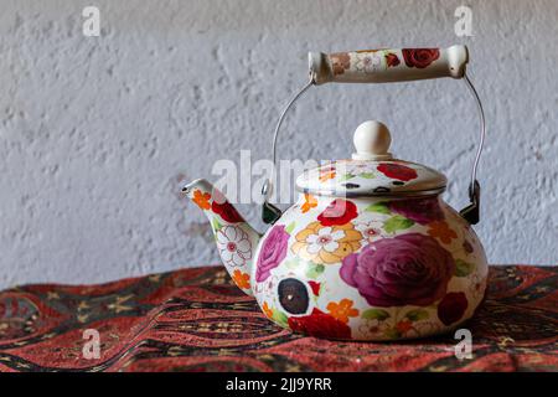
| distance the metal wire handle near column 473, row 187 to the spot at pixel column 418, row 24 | 358mm |
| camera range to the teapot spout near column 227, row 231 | 967mm |
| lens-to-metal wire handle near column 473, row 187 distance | 964mm |
